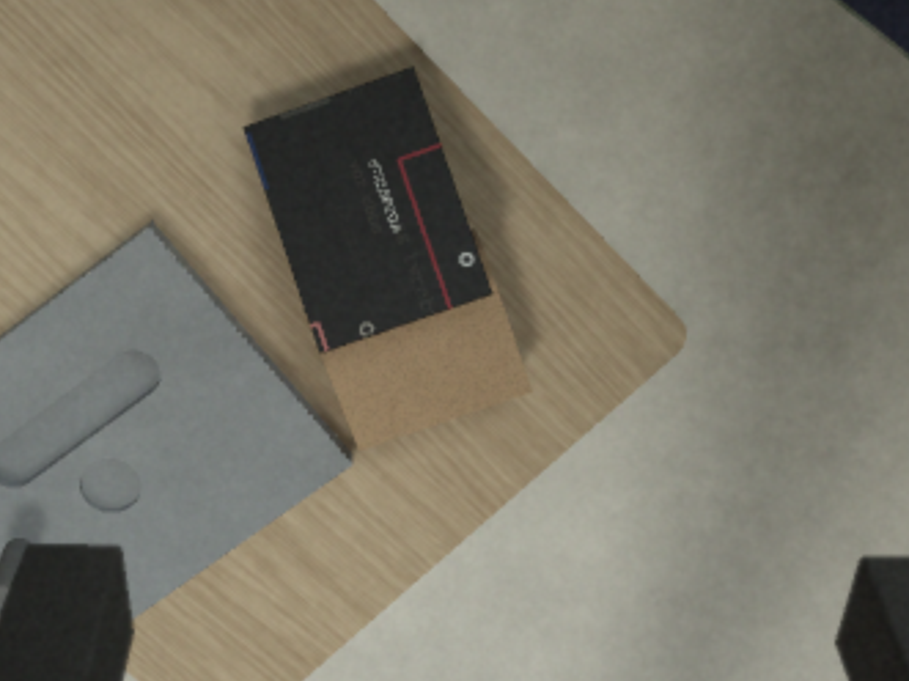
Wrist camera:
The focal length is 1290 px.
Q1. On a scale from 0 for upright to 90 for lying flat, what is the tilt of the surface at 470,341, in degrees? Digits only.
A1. 90

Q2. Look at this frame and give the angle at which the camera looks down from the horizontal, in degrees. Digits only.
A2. 68

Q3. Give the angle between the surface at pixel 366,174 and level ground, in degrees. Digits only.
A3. 23

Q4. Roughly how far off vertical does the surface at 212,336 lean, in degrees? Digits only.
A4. 90

